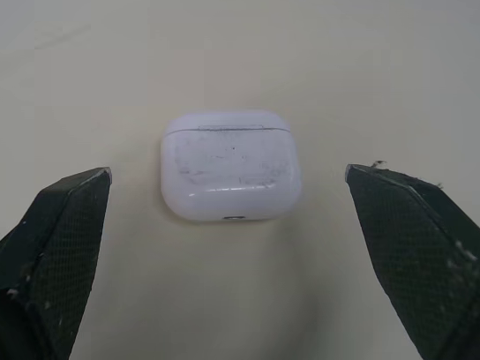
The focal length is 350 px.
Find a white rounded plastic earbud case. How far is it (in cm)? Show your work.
Position in the image: (231, 163)
Edge pixels: (161, 168), (298, 164)
Size in pixels = sqrt((298 - 161)**2 + (168 - 164)**2) = 137 px
True size ~ 4.9 cm
Distance = focal length * true size / size in pixels = 350 * 4.9 / 137 = 12.5 cm
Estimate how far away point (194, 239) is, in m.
0.13
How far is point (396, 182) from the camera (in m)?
0.08
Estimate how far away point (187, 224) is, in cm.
13.3
